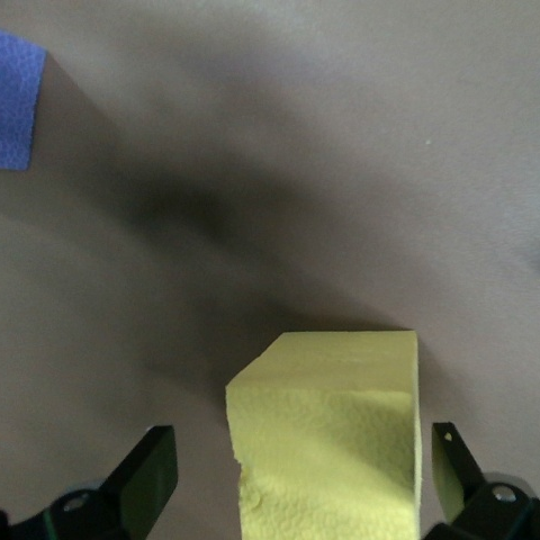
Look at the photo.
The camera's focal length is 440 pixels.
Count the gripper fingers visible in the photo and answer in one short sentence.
There are two gripper fingers visible.
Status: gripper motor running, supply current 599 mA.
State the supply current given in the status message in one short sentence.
The supply current is 599 mA.
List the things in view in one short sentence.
A yellow block, part of a blue object, and two dark gripper fingers are in view on a grey-brown surface.
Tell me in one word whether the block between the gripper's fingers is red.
No.
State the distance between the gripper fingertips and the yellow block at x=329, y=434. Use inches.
Close to 1.7 inches.
